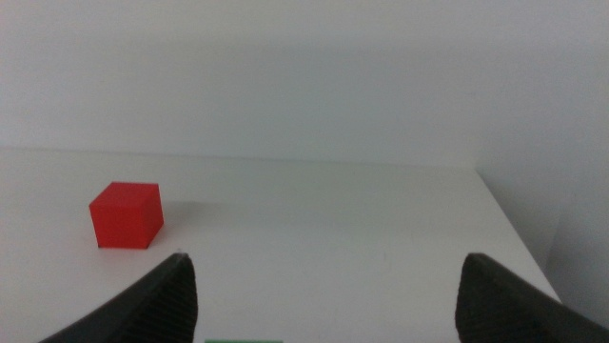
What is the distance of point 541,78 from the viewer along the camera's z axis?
58.3 centimetres

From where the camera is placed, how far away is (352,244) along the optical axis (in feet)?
1.519

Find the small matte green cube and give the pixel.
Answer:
(244,342)

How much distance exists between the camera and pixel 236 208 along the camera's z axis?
514 mm

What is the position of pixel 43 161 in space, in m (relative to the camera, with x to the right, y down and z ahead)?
(-0.353, -0.012, 0.583)

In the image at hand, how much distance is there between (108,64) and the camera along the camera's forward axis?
60.0 centimetres

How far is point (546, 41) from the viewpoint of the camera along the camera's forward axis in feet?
1.847

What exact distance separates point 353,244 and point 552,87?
1.195ft

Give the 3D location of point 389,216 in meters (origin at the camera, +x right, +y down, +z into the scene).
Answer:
(0.102, 0.055, 0.518)

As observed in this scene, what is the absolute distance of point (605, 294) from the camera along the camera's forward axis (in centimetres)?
60.7

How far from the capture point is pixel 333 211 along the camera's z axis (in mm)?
519

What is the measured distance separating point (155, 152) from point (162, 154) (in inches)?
0.56

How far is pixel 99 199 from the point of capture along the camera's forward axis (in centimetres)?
43.1

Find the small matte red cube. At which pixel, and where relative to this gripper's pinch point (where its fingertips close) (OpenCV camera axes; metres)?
(126, 215), offset (-0.181, 0.012, 0.304)

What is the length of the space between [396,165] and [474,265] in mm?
549

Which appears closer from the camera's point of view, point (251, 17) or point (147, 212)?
point (147, 212)

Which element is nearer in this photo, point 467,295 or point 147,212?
point 467,295

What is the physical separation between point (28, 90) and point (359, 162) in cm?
49.7

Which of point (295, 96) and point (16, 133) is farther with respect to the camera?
point (16, 133)
